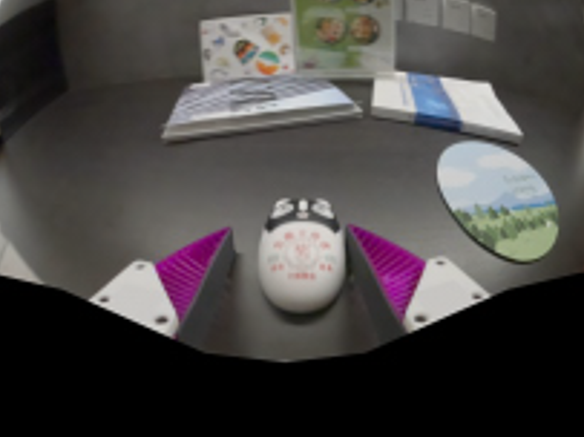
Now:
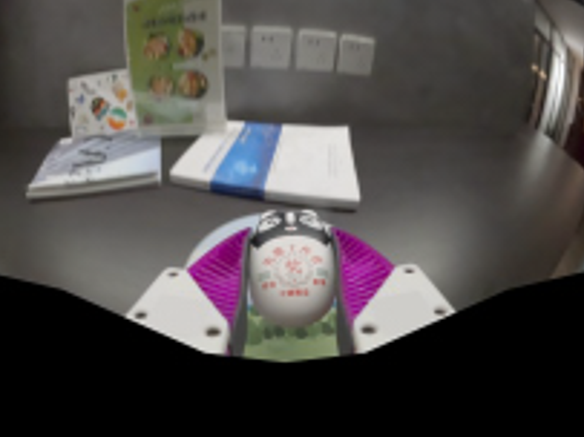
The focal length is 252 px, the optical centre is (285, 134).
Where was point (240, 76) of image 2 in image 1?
[397, 29]
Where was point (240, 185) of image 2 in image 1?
[443, 116]
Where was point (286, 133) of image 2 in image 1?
[445, 83]
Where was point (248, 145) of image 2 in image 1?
[424, 88]
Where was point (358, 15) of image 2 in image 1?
out of view
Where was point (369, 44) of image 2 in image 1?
[492, 15]
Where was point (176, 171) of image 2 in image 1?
[378, 103]
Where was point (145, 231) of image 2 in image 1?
[373, 157]
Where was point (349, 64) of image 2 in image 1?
[480, 30]
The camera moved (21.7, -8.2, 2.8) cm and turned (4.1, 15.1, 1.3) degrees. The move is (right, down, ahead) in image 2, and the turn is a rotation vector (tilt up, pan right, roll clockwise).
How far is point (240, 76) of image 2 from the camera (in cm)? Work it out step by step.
In image 1: (397, 29)
Lens distortion: too large to triangulate
Depth ≈ 55.9 cm
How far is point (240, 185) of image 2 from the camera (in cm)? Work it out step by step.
In image 1: (443, 116)
Lens distortion: too large to triangulate
Depth ≈ 36.6 cm
